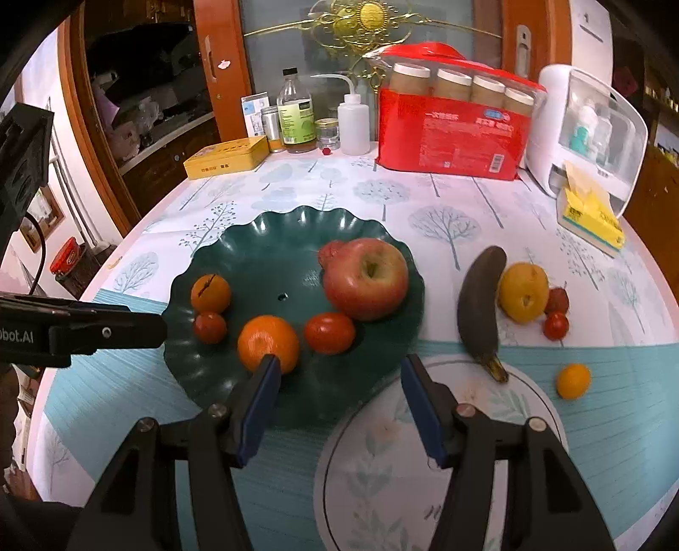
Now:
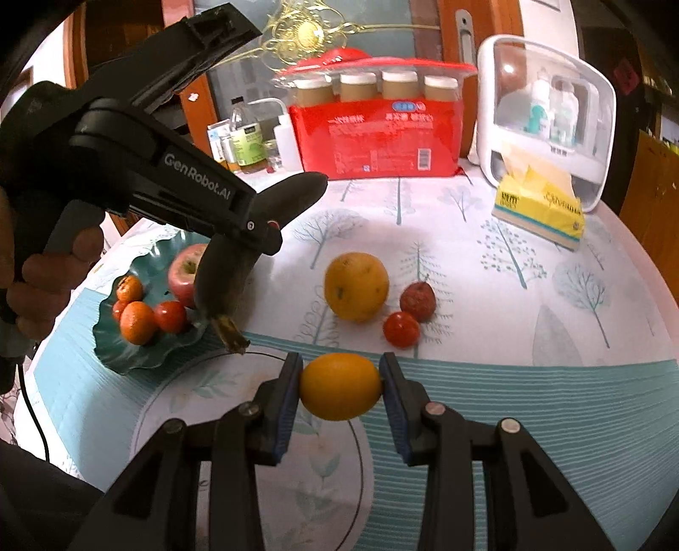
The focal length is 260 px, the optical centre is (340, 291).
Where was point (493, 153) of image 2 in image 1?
[553, 167]
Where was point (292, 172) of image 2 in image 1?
[355, 157]
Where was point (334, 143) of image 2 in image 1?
[424, 136]
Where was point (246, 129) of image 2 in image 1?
[301, 105]
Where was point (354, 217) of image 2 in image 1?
[463, 217]
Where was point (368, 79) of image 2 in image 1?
[464, 80]
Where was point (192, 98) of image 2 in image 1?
[222, 65]
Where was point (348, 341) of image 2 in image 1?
[521, 338]
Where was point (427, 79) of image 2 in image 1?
[510, 91]
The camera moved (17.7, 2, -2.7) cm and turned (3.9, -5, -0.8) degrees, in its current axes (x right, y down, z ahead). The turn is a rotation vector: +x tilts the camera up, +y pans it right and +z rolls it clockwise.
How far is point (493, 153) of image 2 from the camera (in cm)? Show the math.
Same point in image 1: (553, 167)
Lens distortion: too large to triangulate
Estimated depth ~ 32.2 cm
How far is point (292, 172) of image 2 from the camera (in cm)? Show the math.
Same point in image 1: (355, 157)
Lens distortion: too large to triangulate
Estimated depth ~ 51.2 cm
